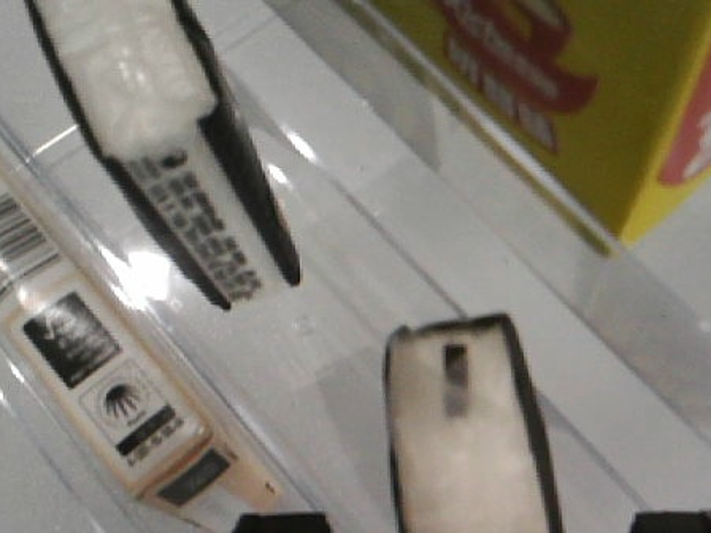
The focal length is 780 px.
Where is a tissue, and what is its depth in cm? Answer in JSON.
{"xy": [476, 494], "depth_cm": 11.9}
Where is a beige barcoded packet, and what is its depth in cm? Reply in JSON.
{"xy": [97, 357], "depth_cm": 18.9}
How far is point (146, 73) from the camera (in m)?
0.144
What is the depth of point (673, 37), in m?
0.091
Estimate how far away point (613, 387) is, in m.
0.283
